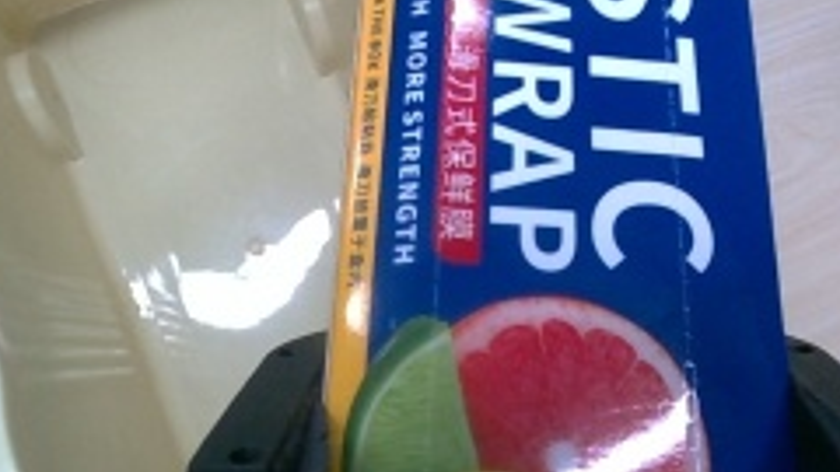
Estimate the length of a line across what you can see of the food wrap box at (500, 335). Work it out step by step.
Real span ≈ 5.3 cm
Endpoints: (334, 335), (782, 335)
Span in the image = 782 - 334 = 448 px
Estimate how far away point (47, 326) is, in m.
0.270
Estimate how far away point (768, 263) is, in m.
0.093
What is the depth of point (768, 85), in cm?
42.2
